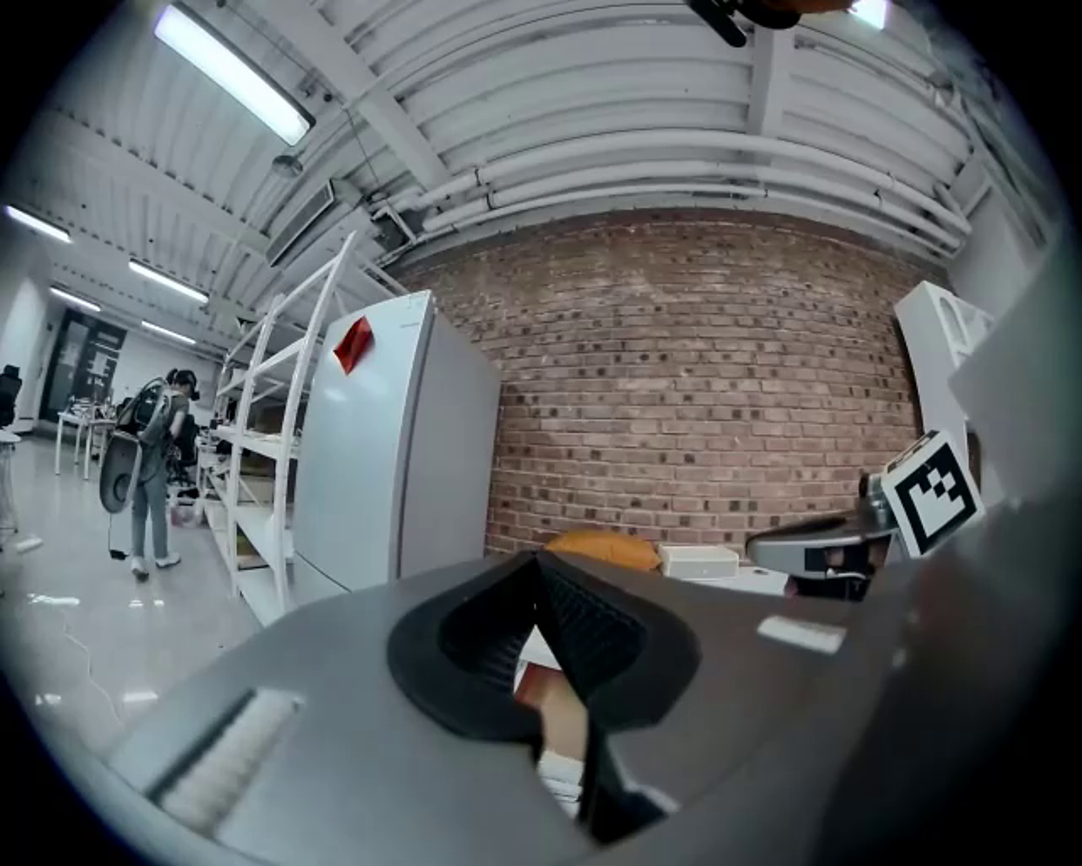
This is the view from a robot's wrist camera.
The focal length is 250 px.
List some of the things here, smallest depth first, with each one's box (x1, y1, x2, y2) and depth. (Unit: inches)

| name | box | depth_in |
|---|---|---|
| white refrigerator | [291, 291, 500, 606] | 21.5 |
| red cloth | [333, 316, 372, 375] | 24.9 |
| white box | [658, 545, 739, 580] | 26.3 |

